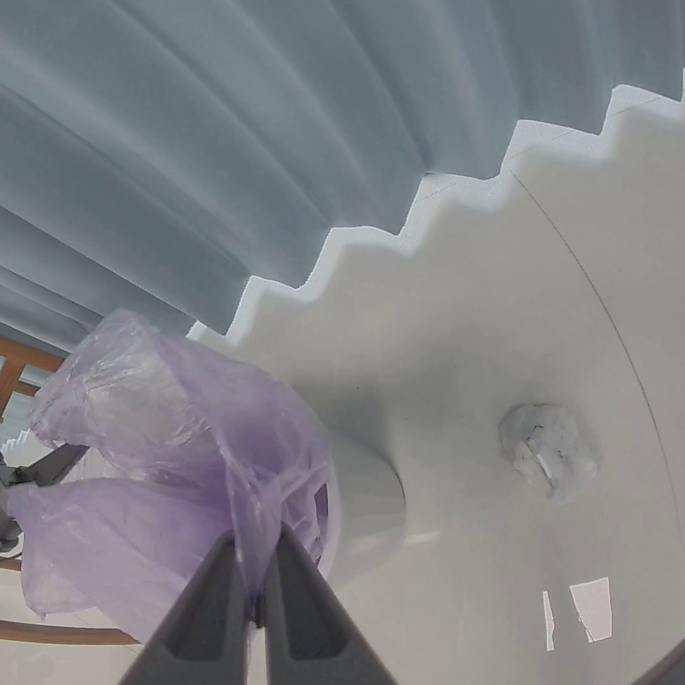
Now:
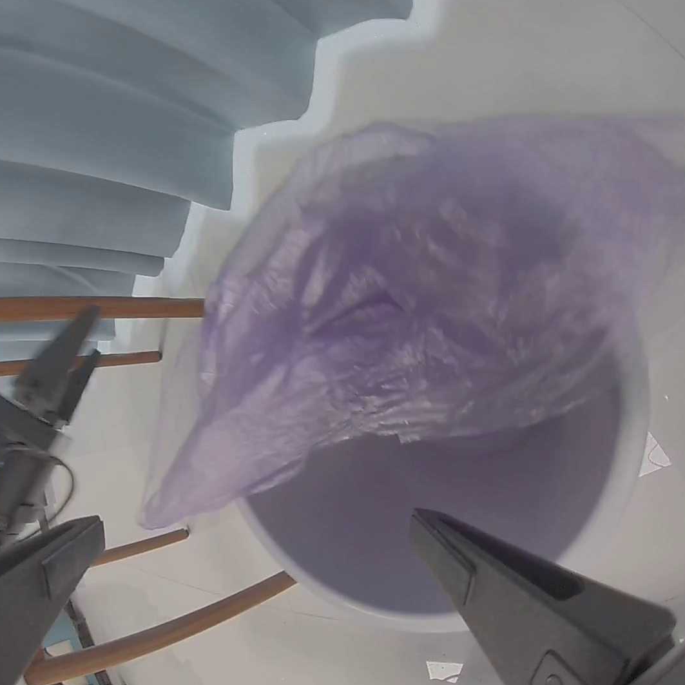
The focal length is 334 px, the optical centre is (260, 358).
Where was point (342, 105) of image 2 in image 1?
[328, 288]
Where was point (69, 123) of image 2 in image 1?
[127, 237]
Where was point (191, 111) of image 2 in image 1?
[220, 252]
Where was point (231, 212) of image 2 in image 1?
[225, 337]
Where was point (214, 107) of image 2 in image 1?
[238, 255]
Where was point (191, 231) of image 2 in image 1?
[189, 339]
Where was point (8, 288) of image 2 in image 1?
[34, 322]
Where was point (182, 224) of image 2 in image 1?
[184, 333]
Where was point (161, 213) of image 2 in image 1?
[170, 321]
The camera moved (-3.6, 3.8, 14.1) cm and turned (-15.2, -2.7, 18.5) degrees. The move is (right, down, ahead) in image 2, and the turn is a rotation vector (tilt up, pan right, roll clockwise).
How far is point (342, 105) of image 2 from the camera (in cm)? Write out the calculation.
Same point in image 1: (328, 288)
Lens distortion: too large to triangulate
Depth: about 38.2 cm
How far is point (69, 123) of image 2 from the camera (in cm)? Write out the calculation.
Same point in image 1: (127, 237)
Lens distortion: too large to triangulate
Depth: about 32.8 cm
